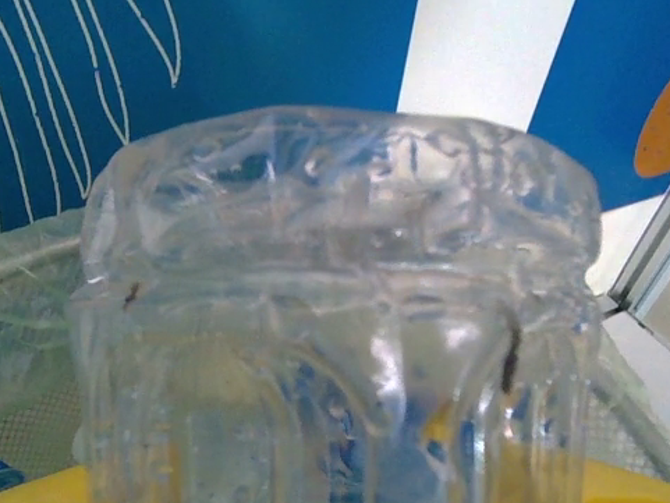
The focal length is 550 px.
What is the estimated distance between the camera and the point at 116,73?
0.245 m

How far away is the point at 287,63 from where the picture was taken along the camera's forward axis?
0.283m

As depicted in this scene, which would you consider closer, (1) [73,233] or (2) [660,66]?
(1) [73,233]

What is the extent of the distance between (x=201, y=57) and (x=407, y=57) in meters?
0.120

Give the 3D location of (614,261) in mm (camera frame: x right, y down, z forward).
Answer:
(323, 12, 634)

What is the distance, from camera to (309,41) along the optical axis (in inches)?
11.05

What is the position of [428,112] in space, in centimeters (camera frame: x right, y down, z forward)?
(5.9, -8.8, 35.1)

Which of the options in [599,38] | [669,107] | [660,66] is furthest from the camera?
[669,107]

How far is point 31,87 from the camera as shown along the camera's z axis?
0.762ft

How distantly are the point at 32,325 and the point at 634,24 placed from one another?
0.421 m

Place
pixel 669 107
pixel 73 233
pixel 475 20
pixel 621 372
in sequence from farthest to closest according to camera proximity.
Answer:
pixel 669 107 > pixel 475 20 > pixel 73 233 > pixel 621 372

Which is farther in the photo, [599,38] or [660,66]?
[660,66]

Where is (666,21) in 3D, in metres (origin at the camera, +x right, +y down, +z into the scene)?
(0.244, -0.169, 0.407)

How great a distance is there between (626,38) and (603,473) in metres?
0.407

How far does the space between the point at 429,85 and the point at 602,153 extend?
0.736 ft

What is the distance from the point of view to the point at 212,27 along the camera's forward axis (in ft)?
0.831

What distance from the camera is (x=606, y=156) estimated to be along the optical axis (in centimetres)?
48.5

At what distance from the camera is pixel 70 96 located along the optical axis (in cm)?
24.2

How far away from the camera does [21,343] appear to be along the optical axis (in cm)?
19.2

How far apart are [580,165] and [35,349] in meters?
0.433

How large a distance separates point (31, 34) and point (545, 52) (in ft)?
0.995

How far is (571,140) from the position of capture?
0.443 m
